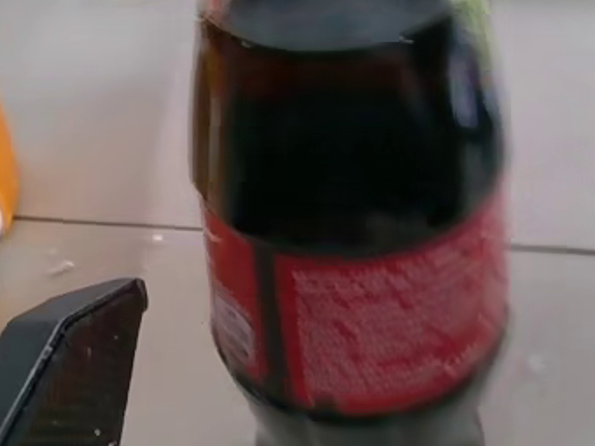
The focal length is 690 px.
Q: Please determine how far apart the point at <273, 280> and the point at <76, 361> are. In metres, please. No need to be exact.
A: around 0.04 m
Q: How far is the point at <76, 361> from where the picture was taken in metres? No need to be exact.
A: around 0.07 m
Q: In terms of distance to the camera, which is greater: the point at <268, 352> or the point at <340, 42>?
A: the point at <268, 352>
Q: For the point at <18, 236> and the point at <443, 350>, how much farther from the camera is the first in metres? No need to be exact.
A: around 0.16 m
